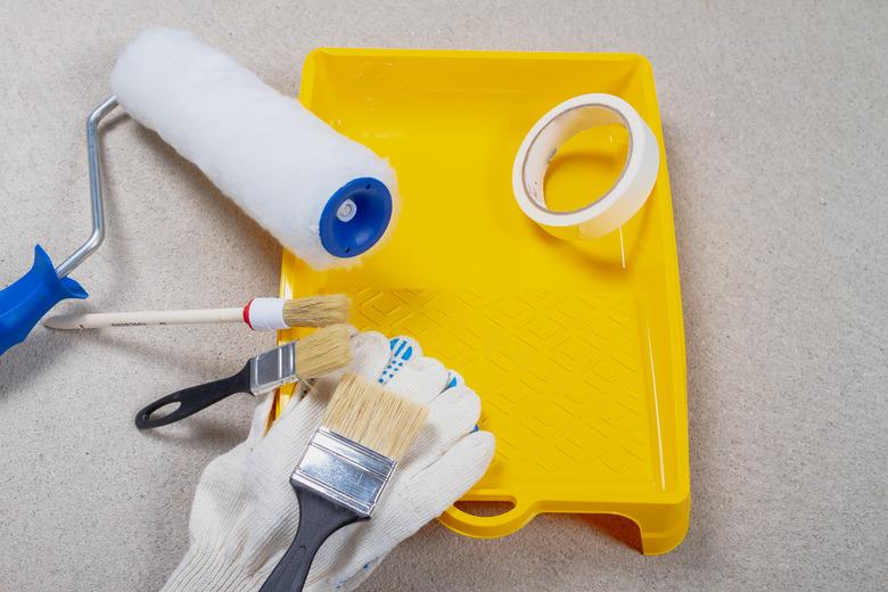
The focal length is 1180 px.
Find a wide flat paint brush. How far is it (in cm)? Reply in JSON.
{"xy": [259, 375], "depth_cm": 75.8}
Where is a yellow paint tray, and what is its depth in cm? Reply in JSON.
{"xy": [523, 281], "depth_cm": 88.3}
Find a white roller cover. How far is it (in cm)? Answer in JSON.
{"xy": [244, 137], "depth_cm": 79.3}
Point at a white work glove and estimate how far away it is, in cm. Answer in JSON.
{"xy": [270, 503], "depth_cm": 73.1}
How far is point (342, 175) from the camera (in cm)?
76.4
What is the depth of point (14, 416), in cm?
85.5
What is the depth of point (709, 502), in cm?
84.8
